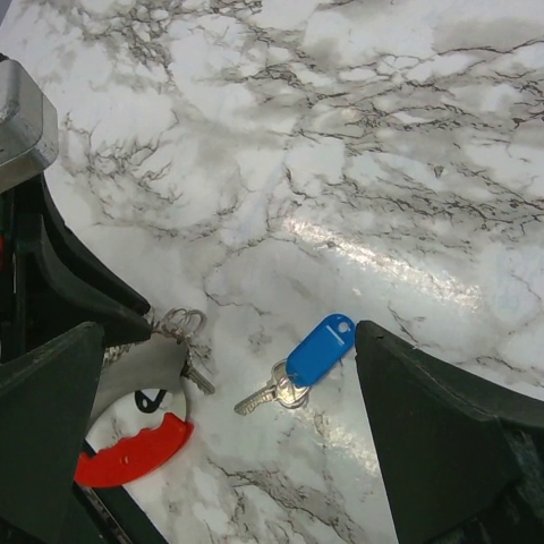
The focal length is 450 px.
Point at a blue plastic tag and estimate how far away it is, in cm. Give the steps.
Location: (330, 340)
Edges: (290, 380), (351, 320)
Size in the image = √((351 − 290)² + (380 − 320)²) = 86 px
Real size ≈ 4.9 cm
Depth = focal length × real size ÷ size in the image = 450 × 4.9 ÷ 86 = 25.6 cm
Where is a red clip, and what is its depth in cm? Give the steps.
Location: (121, 464)
Edges: (126, 438), (143, 474)
Size in the image = √((143 − 126)² + (474 − 438)²) = 40 px
Real size ≈ 2.8 cm
Depth = focal length × real size ÷ size in the image = 450 × 2.8 ÷ 40 = 31.5 cm
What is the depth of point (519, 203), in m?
0.214
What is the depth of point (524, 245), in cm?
21.0
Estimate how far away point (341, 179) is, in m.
0.269
